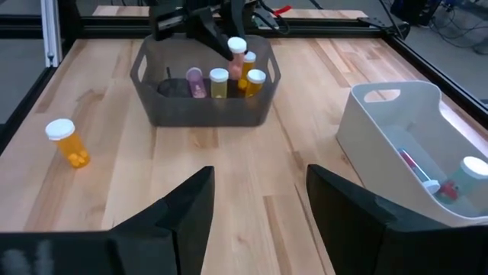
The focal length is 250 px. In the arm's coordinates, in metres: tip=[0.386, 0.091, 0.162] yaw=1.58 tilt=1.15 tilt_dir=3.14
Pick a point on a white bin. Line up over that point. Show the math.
White bin: at (412, 145)
Going straight down, the gripper lands: below the image
Gap right in the image ≈ 0.248 m
Gap up in the image ≈ 0.188 m
Image right, in the arm's axes = (cos(yaw), sin(yaw)) = (cos(1.58), sin(1.58)) = (-0.009, 1.000)
Image up, in the arm's axes = (-sin(yaw), cos(yaw)) = (-1.000, -0.009)
Move = gap right × image right + gap up × image up = 0.248 × (-0.009, 1.000) + 0.188 × (-1.000, -0.009) = (-0.190, 0.246) m
Target = tip + move = (0.386, 0.091) + (-0.190, 0.246) = (0.196, 0.337) m
Length of the move = √((-0.190)² + 0.246²) = 0.311 m
Lined up already (within 0.02 m)? 0.311 ≥ 0.02, so no
